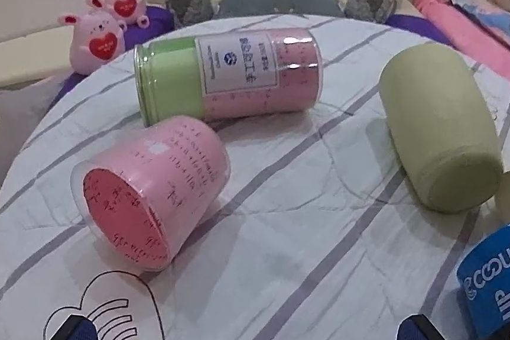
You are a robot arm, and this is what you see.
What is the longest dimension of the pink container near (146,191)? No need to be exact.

8cm.

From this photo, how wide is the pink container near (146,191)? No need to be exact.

5cm.

